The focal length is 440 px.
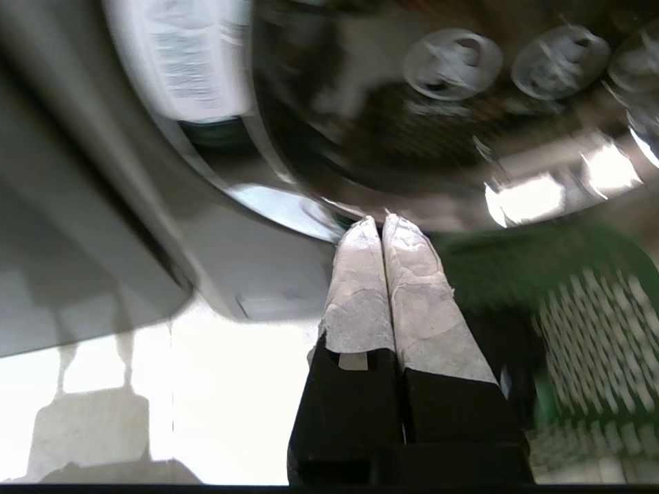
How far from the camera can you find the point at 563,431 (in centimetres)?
65.7

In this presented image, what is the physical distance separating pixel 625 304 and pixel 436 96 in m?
0.42

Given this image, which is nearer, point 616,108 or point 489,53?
point 489,53

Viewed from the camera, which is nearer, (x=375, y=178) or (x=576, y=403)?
(x=375, y=178)

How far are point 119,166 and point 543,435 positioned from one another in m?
0.69

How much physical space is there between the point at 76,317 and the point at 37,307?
0.07 meters

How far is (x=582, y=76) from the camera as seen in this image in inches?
12.41

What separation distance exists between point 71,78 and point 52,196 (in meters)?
0.18

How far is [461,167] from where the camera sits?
15.99 inches

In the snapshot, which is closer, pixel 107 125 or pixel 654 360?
pixel 107 125

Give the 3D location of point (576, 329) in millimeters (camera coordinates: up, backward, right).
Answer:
(-122, -643, 365)

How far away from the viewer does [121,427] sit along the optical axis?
2.281 ft

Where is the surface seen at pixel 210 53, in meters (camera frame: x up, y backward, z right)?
(0.102, -0.236, -0.063)

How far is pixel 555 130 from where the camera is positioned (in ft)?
1.24

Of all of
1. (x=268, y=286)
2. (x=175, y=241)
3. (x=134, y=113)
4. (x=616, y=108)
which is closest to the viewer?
(x=134, y=113)

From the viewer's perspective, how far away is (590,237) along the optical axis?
54.6 centimetres

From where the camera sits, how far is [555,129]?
378 millimetres

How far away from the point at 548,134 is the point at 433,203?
0.12 m

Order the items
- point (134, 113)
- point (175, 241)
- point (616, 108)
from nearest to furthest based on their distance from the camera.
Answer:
point (134, 113) → point (616, 108) → point (175, 241)

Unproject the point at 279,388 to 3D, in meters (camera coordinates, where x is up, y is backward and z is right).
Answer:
(-0.231, -0.725, -0.082)

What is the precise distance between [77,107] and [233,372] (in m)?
0.54

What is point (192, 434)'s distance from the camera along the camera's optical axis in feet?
2.28

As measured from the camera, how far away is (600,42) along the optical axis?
289 millimetres
